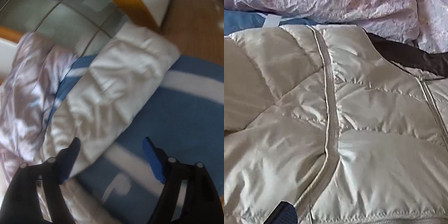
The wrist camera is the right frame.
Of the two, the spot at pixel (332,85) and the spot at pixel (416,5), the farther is the spot at pixel (416,5).
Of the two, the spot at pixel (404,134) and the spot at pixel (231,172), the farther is the spot at pixel (404,134).
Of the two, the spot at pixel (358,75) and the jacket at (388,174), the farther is the spot at pixel (358,75).
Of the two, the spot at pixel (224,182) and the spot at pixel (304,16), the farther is the spot at pixel (304,16).
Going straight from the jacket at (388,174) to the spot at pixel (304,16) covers 14 in.
